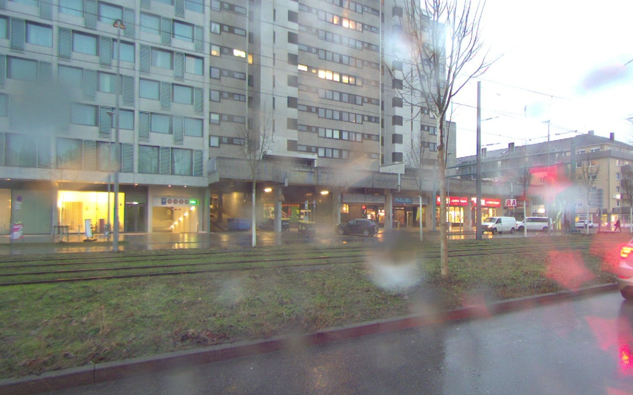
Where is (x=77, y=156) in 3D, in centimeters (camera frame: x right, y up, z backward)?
(-1940, 316, -3230)

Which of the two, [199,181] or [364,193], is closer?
[199,181]

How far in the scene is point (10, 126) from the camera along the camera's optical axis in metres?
30.1

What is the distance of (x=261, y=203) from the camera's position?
4549cm

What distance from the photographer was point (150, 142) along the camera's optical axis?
34585mm

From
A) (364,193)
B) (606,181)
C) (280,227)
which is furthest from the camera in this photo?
(606,181)

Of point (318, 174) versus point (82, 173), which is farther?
point (318, 174)

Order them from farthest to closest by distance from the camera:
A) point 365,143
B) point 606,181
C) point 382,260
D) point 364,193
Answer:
1. point 606,181
2. point 365,143
3. point 364,193
4. point 382,260

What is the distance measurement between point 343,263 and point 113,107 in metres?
11.0

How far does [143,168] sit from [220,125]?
16.4m

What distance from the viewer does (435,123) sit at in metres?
7.49

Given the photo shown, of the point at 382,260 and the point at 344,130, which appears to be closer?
the point at 382,260

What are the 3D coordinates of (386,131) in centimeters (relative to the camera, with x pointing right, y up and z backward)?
(1122, 1007, -6105)

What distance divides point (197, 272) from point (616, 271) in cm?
782

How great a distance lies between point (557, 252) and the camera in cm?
1320

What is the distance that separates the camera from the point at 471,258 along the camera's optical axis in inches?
439

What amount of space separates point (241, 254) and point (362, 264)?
4225 millimetres

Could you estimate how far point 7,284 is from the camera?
681cm

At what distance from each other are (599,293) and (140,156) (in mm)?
35057

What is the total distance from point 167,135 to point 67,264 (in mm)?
27358

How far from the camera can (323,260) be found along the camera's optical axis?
10.5 m

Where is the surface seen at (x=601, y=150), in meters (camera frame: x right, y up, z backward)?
(58.86, 9.36, -77.63)

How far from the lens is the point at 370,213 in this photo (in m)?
53.6
